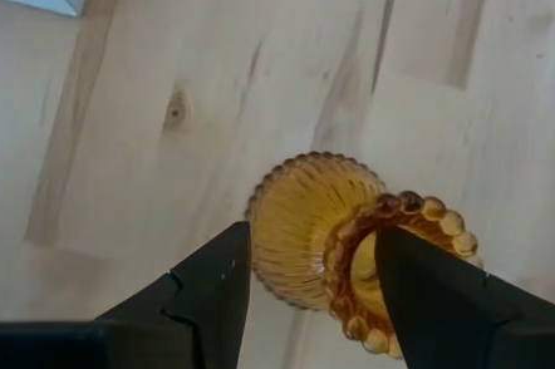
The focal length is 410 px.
Input: Please report the distance between the fingertips and the squat amber-gold holder at <315, 187>. Report lengths in cm.
Output: about 4.9 centimetres
